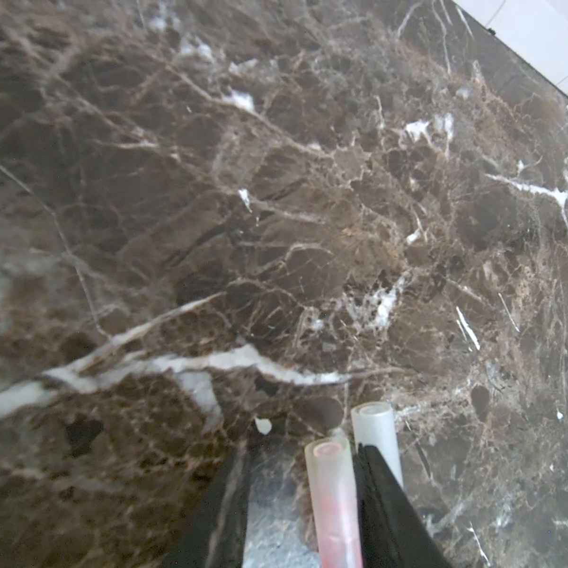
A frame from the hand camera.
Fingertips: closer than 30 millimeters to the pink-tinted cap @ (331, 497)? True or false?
True
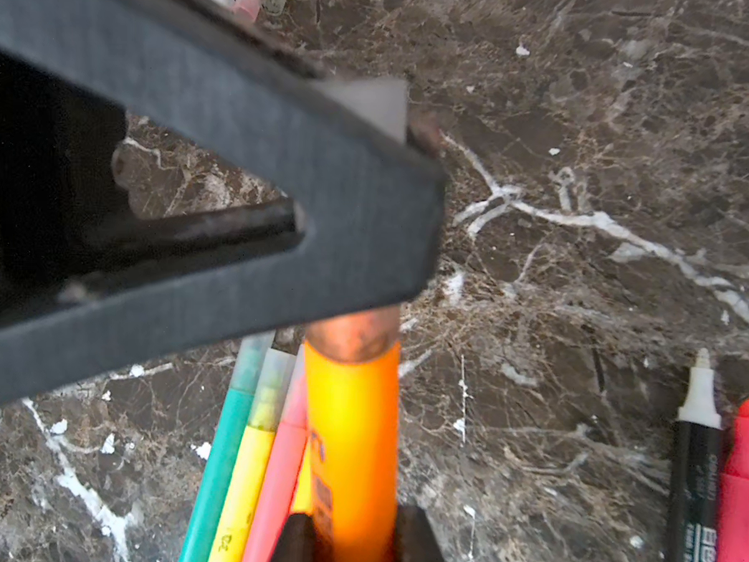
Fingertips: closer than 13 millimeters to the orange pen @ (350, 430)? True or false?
False
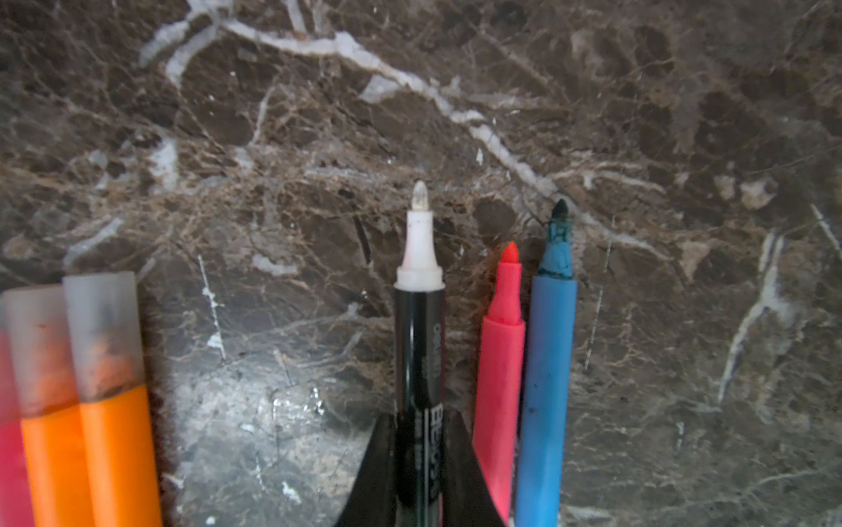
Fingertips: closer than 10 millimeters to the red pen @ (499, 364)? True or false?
False
